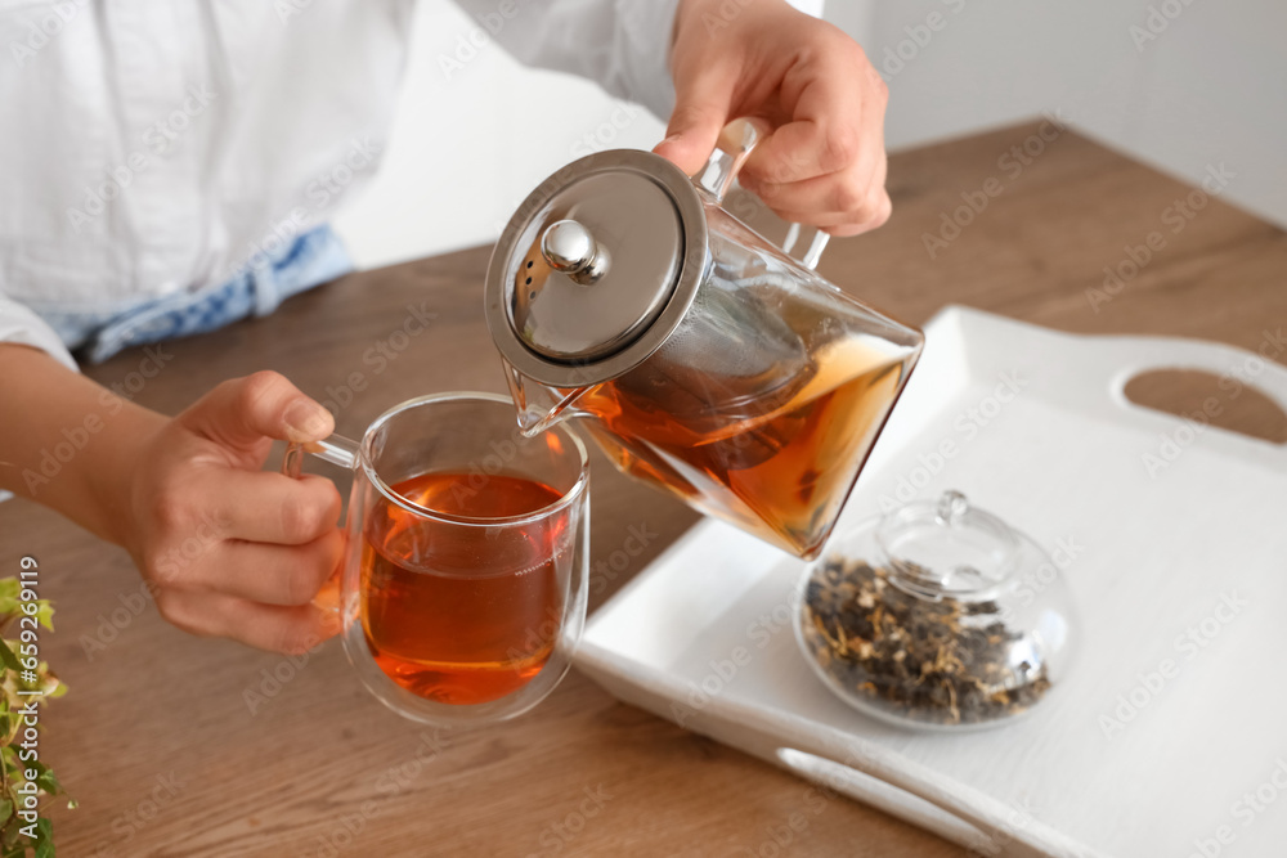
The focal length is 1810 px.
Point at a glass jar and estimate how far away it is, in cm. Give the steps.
Position in the image: (937, 618)
Edge pixels: (798, 605), (1074, 630)
Size in the image = √((1074 − 798)² + (630 − 605)²) = 277 px
Physical size ≈ 11.4 cm
Distance from the camera = focal length × physical size / size in the image = 1810 × 11.4 / 277 = 74.5 cm
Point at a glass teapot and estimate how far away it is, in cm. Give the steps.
Position in the image: (691, 340)
Edge pixels: (521, 205), (857, 471)
Size in the image = √((857 − 521)² + (471 − 205)²) = 429 px
Physical size ≈ 14.3 cm
Distance from the camera = focal length × physical size / size in the image = 1810 × 14.3 / 429 = 60.3 cm
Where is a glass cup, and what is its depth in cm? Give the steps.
Position in the image: (460, 557)
Edge pixels: (449, 395), (470, 722)
Size in the image = √((470 − 449)² + (722 − 395)²) = 328 px
Physical size ≈ 11.2 cm
Distance from the camera = focal length × physical size / size in the image = 1810 × 11.2 / 328 = 61.8 cm
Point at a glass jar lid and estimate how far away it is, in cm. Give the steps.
Position in the image: (946, 547)
Edge pixels: (875, 539), (1018, 555)
Size in the image = √((1018 − 875)² + (555 − 539)²) = 144 px
Physical size ≈ 6.1 cm
Distance from the camera = focal length × physical size / size in the image = 1810 × 6.1 / 144 = 76.7 cm
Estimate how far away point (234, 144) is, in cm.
101.1
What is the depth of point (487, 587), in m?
0.593
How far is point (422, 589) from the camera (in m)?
0.596
